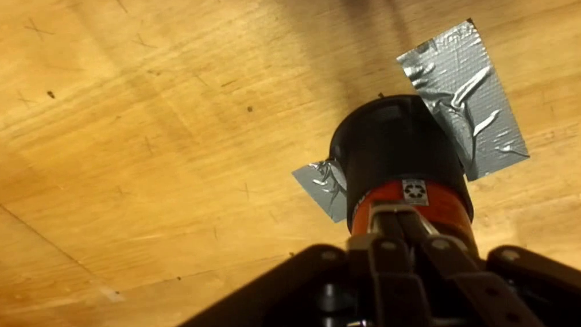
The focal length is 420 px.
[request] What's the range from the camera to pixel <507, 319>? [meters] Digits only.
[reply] 0.082
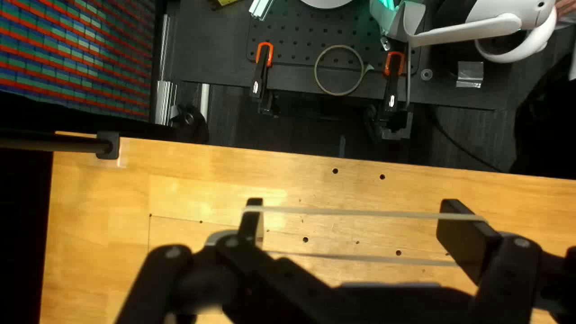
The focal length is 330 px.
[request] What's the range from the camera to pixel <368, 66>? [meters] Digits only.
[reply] 0.566
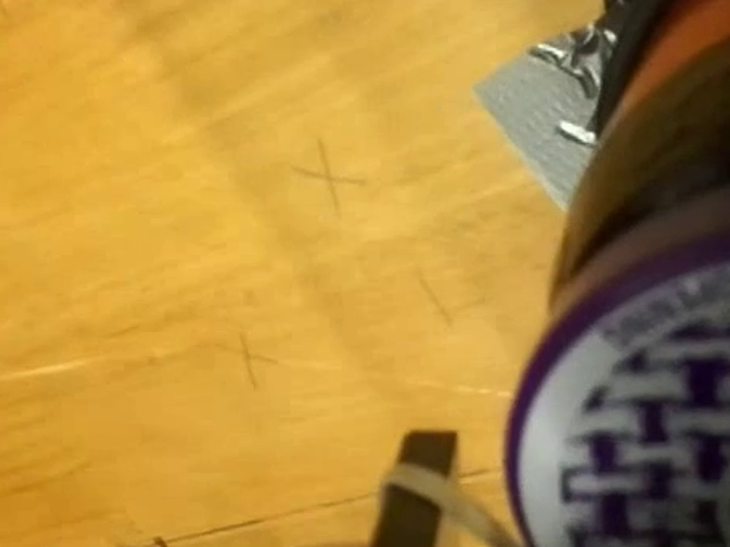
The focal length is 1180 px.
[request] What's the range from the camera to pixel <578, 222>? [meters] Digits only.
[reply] 0.122
